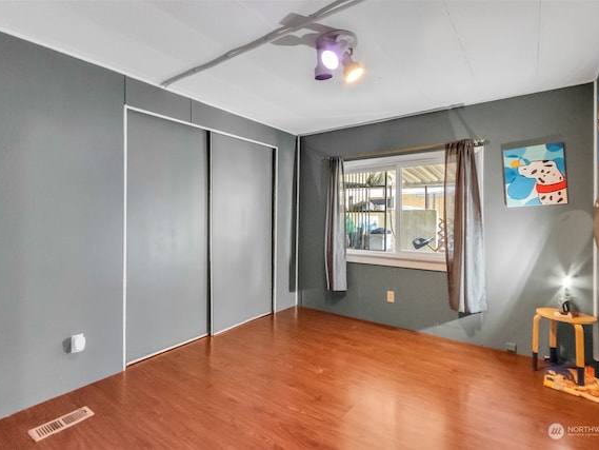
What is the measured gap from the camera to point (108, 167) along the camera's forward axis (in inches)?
92.9

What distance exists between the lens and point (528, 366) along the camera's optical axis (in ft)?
8.84

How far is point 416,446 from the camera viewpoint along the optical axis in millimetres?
1745

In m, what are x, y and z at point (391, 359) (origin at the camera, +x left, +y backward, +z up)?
(-0.80, -2.79, -1.19)

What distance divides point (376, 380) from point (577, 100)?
2.82 m

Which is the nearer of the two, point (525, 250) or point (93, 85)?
point (93, 85)

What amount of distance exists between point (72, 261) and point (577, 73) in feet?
13.1

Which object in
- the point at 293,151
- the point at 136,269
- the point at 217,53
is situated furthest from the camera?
the point at 293,151

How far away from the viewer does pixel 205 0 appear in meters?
1.60

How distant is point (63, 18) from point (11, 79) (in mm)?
536

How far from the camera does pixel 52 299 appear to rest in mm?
2065

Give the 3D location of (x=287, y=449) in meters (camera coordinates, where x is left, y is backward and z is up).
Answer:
(0.06, -1.69, -1.21)

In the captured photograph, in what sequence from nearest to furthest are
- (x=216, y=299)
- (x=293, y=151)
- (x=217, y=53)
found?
(x=217, y=53) < (x=216, y=299) < (x=293, y=151)

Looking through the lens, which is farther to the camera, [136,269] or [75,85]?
[136,269]

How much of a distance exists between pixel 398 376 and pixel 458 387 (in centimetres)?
42

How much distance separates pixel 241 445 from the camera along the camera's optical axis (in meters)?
1.72

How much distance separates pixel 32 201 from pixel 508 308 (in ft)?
12.8

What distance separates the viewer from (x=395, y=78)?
2.53m

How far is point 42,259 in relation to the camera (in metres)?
2.02

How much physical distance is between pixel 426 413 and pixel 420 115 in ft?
9.12

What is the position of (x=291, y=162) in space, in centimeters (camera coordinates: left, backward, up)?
(12, -428, 85)

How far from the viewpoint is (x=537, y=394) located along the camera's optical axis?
2.27 m

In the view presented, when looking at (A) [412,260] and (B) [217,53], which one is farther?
(A) [412,260]
